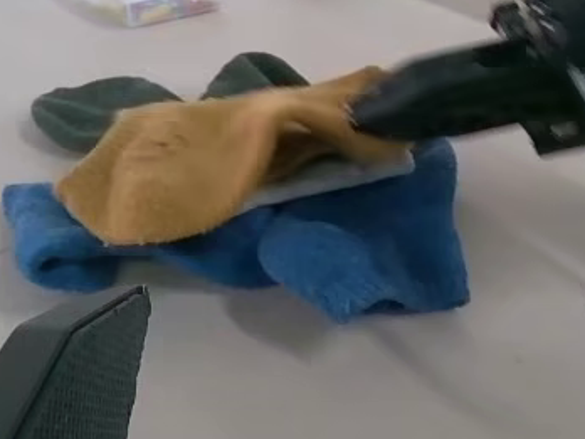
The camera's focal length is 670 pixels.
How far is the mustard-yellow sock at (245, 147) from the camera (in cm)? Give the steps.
Real span ≈ 12.5 cm
Edges: (60, 201), (349, 118)
Span in pixels = sqrt((349 - 60)^2 + (201 - 118)^2) = 301 px
Depth = focal length * real span / span in pixels = 670 * 12.5 / 301 = 27.8 cm
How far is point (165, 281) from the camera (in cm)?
28.2
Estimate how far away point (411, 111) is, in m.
0.269
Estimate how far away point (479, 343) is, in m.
0.260
